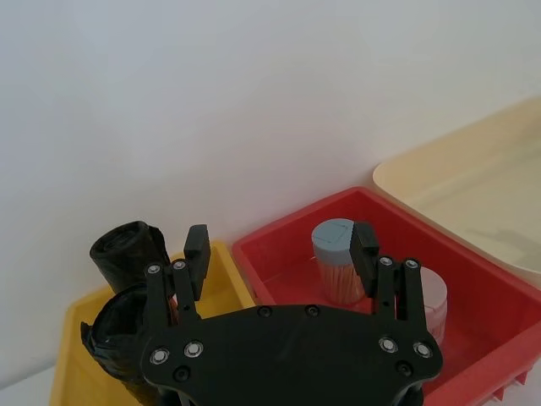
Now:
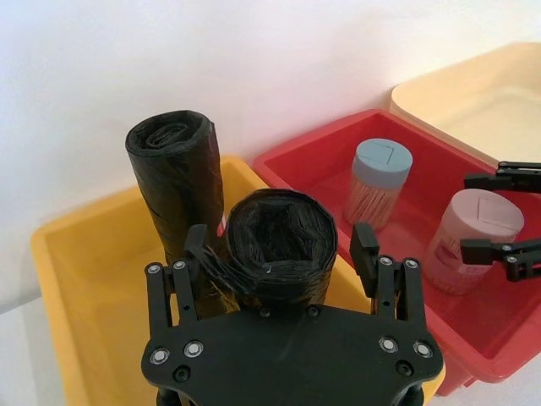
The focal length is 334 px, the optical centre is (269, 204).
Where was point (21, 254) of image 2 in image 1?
[60, 323]
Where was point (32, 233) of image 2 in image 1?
[66, 308]
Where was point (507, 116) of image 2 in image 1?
[533, 172]
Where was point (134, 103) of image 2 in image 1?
[125, 214]
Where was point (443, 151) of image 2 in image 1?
[406, 225]
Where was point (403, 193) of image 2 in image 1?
hidden
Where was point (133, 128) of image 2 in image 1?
[101, 238]
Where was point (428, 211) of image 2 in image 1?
hidden
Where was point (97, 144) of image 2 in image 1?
hidden
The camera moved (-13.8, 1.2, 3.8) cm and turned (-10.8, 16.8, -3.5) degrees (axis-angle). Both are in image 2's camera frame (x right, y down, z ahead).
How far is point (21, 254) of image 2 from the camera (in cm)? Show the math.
Same point in image 1: (60, 323)
Lens distortion: small
Without the rotation = (60, 323) rotated by (10.8, -16.8, 3.5) degrees = (-102, 259)
Parallax in x = -102 - 21 = -123 px
Pixels from centre = -102 - 269 = -371 px
Depth = (focal length * move right - pixels from centre * move ahead) / parallax = (334 * (-13.8) - (-371) * 3.8) / (-123) = (-4609.2 - (-1409.8)) / (-123) = -3199.4 / (-123) = 26.0 cm
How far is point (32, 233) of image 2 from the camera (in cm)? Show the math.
Same point in image 1: (66, 308)
Lens distortion: small
Without the rotation = (66, 308) rotated by (10.8, -16.8, 3.5) degrees = (-95, 242)
Parallax in x = -95 - 32 = -127 px
Pixels from centre = -95 - 269 = -364 px
Depth = (focal length * move right - pixels from centre * move ahead) / parallax = (334 * (-13.8) - (-364) * 3.8) / (-127) = (-4609.2 - (-1383.2)) / (-127) = -3226 / (-127) = 25.4 cm
